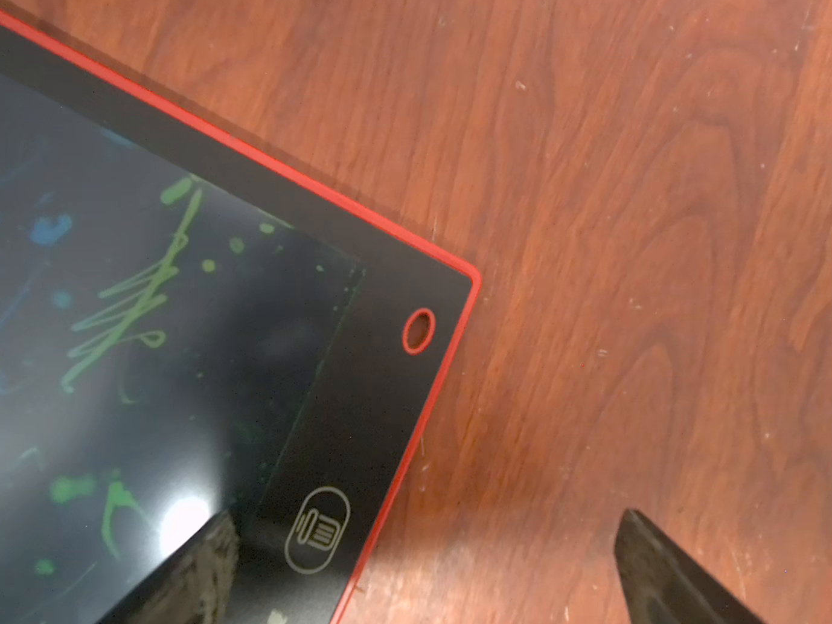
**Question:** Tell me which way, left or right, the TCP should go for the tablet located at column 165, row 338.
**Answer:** left

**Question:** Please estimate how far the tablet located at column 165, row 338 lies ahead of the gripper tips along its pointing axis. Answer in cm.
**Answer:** 1.7 cm

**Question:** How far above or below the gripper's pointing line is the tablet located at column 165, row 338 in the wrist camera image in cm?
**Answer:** up by 4.1 cm

